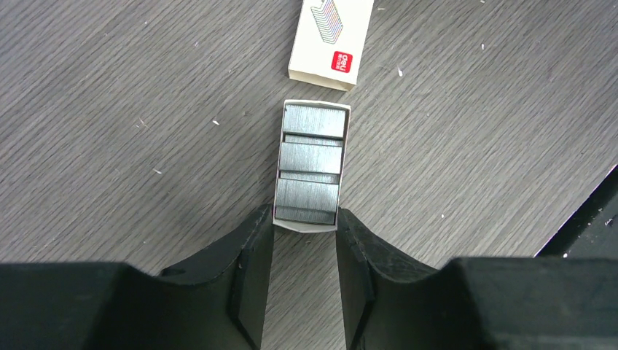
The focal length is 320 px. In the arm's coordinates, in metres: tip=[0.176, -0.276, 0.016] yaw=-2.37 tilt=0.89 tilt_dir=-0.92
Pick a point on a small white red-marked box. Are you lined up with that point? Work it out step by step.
Small white red-marked box: at (333, 22)
Spot straight below the gripper: (302, 214)
Error right in the picture ≈ 0.013 m
Error up in the picture ≈ 0.085 m
Picture right, in the arm's axes = (cos(yaw), sin(yaw)) = (cos(-2.37), sin(-2.37)) = (-0.717, -0.697)
Picture up, in the arm's axes = (-sin(yaw), cos(yaw)) = (0.697, -0.717)
Move = error right * picture right + error up * picture up = 0.013 * (-0.717, -0.697) + 0.085 * (0.697, -0.717) = (0.050, -0.070) m
Target = tip + move = (0.176, -0.276) + (0.050, -0.070) = (0.226, -0.346) m
Length of the move = sqrt(0.050^2 + (-0.070)^2) = 0.086 m
Lined up (within 0.02 m)? 0.086 >= 0.02, so no
